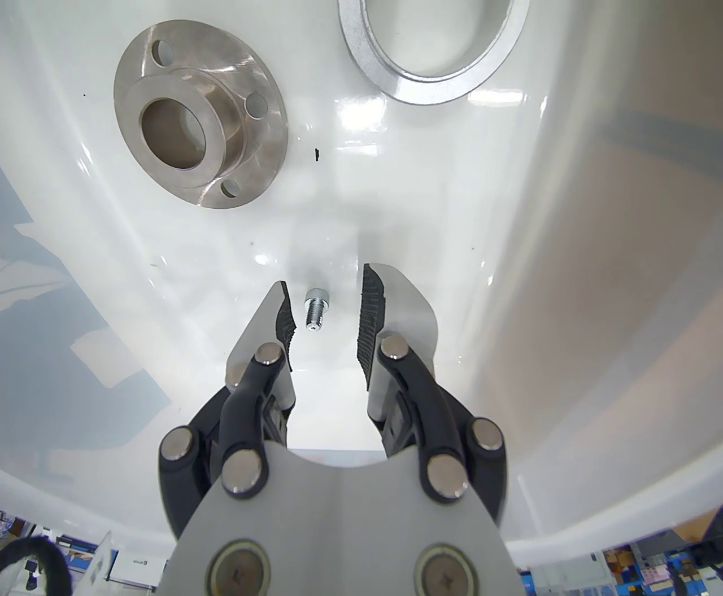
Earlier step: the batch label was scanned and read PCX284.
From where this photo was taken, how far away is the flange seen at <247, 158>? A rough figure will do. Roughly 9 cm.
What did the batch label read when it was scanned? PCX284
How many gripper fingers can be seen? There are two gripper fingers.
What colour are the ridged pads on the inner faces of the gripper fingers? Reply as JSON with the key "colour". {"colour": "black"}
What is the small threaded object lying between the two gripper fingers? It is a small metal screw.
